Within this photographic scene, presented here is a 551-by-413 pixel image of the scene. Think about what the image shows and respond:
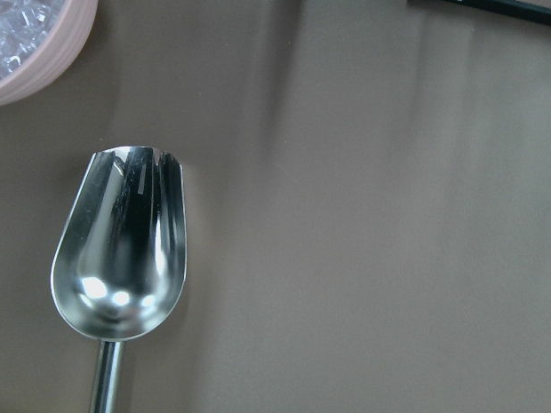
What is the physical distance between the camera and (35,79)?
0.254 m

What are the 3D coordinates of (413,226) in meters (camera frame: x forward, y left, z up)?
(0.334, -0.112, -0.017)

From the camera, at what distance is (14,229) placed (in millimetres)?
335

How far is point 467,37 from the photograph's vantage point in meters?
0.329

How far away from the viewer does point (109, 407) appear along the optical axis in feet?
0.981

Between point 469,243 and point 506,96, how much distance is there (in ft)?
0.400

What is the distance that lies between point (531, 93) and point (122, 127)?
1.086ft

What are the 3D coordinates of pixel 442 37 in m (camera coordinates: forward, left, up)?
(0.329, -0.133, 0.135)

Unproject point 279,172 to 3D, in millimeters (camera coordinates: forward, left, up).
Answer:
(333, -3, 27)

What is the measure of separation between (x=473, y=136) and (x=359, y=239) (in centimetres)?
12.3

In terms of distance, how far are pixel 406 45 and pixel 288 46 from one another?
0.310 feet

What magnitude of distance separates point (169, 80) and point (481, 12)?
0.256 meters

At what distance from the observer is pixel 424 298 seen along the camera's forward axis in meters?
0.336

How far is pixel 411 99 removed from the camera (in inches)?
13.01

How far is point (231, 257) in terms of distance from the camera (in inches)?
13.17

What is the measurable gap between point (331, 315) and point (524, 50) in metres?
0.265

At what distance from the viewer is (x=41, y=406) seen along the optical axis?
0.339 meters

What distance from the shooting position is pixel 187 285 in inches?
13.19
